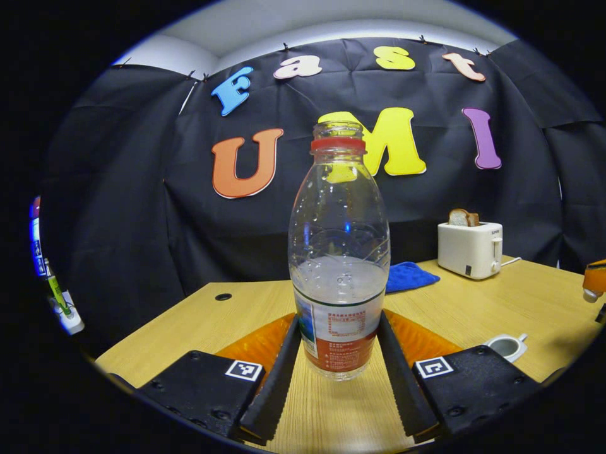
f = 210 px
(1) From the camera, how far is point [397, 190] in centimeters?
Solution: I'd estimate 55.7 cm.
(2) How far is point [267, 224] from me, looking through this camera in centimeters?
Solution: 64.6 cm from the camera.
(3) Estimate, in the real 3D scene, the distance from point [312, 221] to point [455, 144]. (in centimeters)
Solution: Around 71.3 cm, point to point.
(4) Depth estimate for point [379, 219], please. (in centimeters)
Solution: Its depth is about 10.0 cm.
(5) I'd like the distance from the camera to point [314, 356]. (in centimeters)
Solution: I'd estimate 12.2 cm.
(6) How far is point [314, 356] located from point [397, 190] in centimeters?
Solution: Around 57.3 cm.
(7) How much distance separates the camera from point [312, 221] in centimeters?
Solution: I'd say 10.2 cm.
